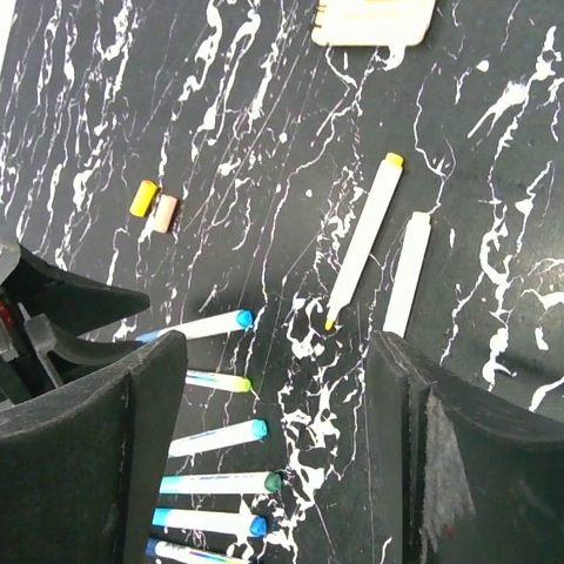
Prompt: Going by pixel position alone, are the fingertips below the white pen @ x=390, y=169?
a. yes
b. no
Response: a.

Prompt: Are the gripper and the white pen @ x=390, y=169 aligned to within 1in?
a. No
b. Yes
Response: a.

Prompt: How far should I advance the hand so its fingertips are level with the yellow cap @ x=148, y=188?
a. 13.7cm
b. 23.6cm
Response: b.

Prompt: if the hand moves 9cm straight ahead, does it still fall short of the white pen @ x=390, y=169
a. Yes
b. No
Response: a.

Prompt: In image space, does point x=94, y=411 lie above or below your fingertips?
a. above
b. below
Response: b.

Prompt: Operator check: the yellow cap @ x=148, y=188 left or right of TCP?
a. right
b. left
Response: b.

